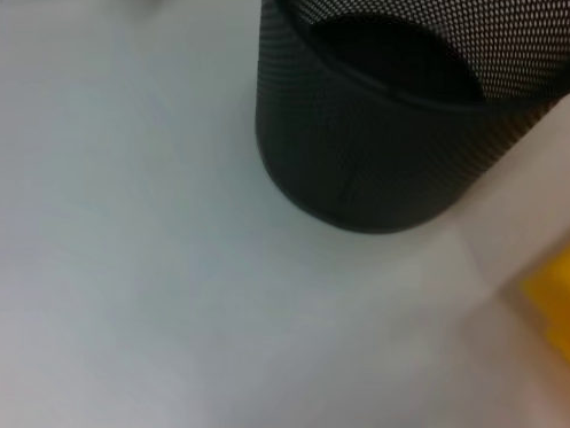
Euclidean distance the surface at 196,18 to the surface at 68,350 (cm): 12
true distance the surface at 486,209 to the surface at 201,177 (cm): 10
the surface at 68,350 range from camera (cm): 22
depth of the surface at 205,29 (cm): 25
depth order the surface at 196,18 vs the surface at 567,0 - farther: surface at 196,18
